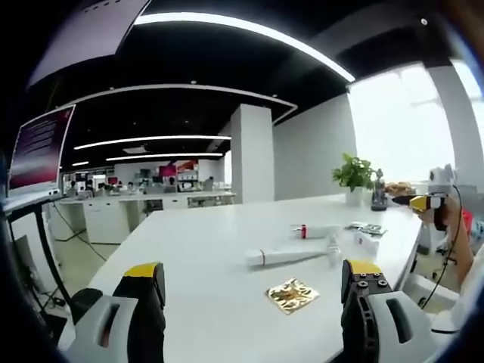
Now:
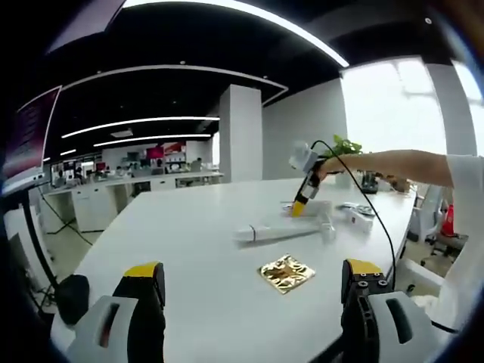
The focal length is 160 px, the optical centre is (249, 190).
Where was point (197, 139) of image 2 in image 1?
[209, 158]
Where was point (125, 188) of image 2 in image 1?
[137, 204]
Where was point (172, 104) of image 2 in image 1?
[184, 123]
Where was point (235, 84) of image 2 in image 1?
[245, 103]
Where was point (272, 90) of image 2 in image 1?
[282, 108]
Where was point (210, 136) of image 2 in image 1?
[222, 155]
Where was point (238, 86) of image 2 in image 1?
[248, 105]
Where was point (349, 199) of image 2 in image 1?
[357, 218]
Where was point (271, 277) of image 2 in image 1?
[277, 299]
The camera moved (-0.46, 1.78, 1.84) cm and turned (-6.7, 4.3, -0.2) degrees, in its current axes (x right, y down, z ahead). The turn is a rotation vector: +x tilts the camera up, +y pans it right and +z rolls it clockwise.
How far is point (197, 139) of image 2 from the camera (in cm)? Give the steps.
Match in image 1: (209, 158)
Lens distortion: too large to triangulate
Estimated depth ≈ 522.8 cm
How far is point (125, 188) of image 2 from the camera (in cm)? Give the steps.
Match in image 1: (137, 204)
Lens distortion: too large to triangulate
Estimated depth ≈ 256.5 cm
